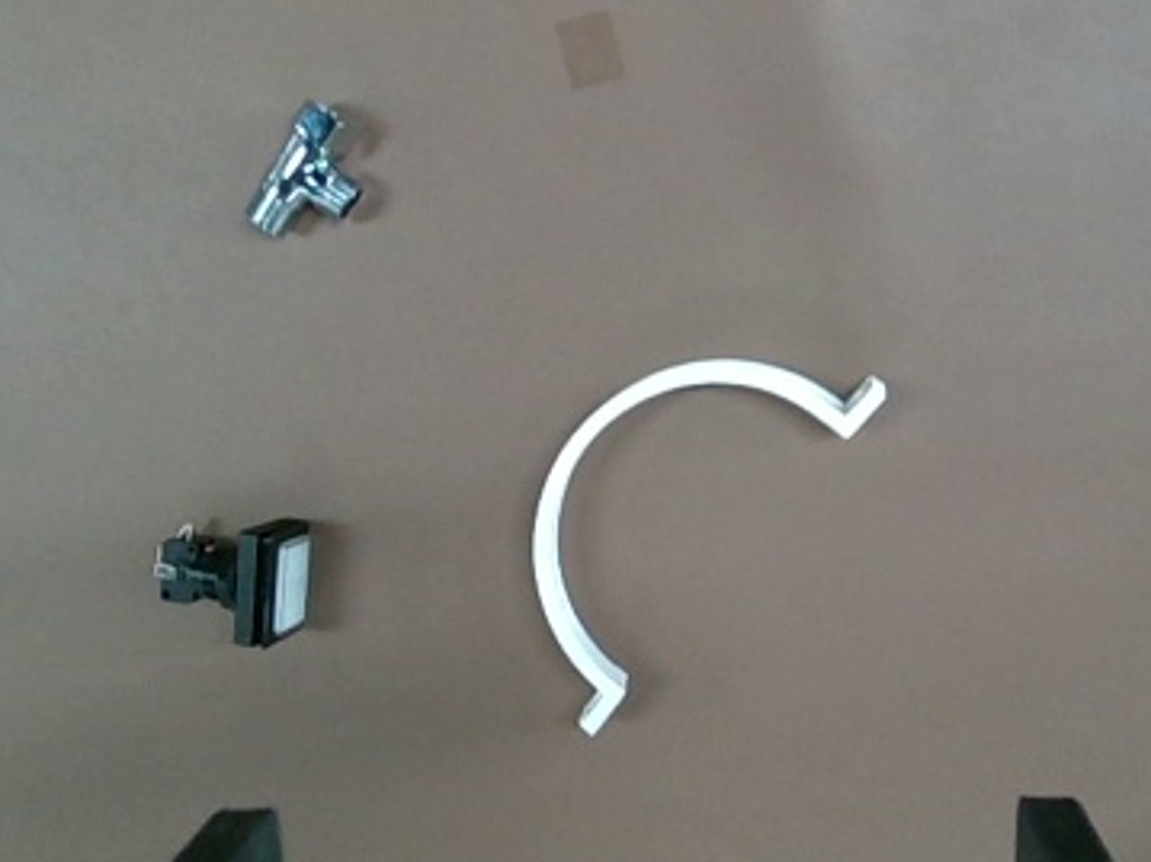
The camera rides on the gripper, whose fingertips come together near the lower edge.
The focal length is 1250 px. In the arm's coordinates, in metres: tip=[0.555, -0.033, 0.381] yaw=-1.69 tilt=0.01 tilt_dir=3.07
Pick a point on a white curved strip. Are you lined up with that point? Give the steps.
White curved strip: pixel (556, 514)
Spot straight below the gripper: (712, 411)
Offset right in the picture ≈ -0.069 m
Offset up in the picture ≈ -0.043 m
Picture right, in the arm's axes = (cos(yaw), sin(yaw)) = (cos(-1.69), sin(-1.69)) = (-0.119, -0.993)
Picture up, in the arm's axes = (-sin(yaw), cos(yaw)) = (0.993, -0.119)
Move = offset right × picture right + offset up × picture up = -0.069 × (-0.119, -0.993) + (-0.043) × (0.993, -0.119) = (-0.034, 0.074) m
Goal = tip + move = (0.555, -0.033) + (-0.034, 0.074) = (0.521, 0.041) m
Distance to move = √((-0.034)² + 0.074²) = 0.081 m
Lined up (within 0.02 m)? 0.081 ≥ 0.02, so no
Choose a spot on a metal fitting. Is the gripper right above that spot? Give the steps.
Metal fitting: pixel (299, 168)
Spot straight below the gripper: (712, 411)
Offset right in the picture ≈ -0.174 m
Offset up in the picture ≈ 0.109 m
Picture right, in the arm's axes = (cos(yaw), sin(yaw)) = (cos(-1.69), sin(-1.69)) = (-0.119, -0.993)
Picture up, in the arm's axes = (-sin(yaw), cos(yaw)) = (0.993, -0.119)
Move = offset right × picture right + offset up × picture up = -0.174 × (-0.119, -0.993) + 0.109 × (0.993, -0.119) = (0.129, 0.160) m
Goal = tip + move = (0.555, -0.033) + (0.129, 0.160) = (0.684, 0.127) m
Distance to move = √(0.129² + 0.160²) = 0.206 m
Lined up (within 0.02 m)? 0.206 ≥ 0.02, so no
